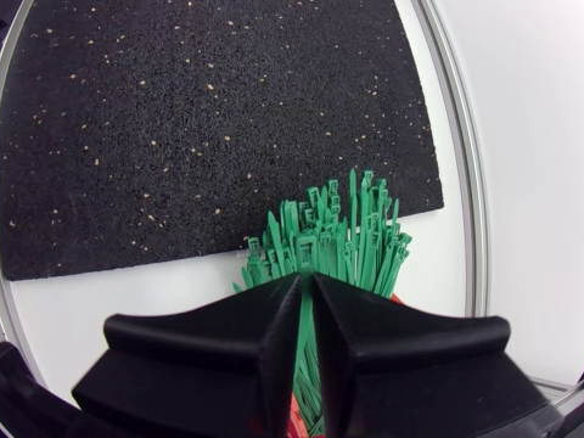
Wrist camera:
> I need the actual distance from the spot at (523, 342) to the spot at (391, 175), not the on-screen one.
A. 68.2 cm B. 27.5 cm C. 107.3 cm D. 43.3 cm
D
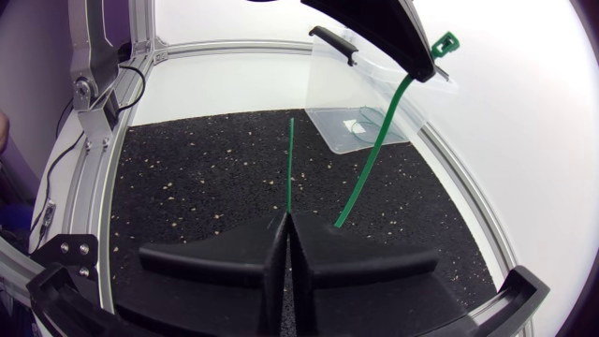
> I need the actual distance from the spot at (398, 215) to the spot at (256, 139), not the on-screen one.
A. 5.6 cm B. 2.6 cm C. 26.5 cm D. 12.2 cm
C
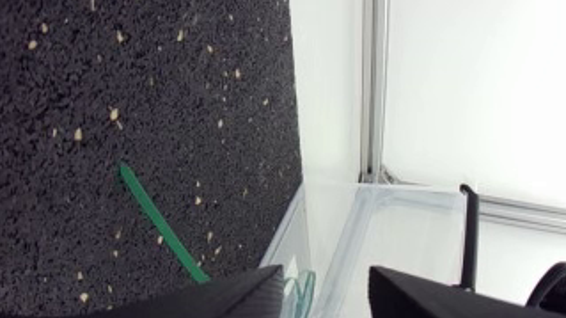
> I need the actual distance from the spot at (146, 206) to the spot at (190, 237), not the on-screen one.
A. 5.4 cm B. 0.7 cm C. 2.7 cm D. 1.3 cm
A
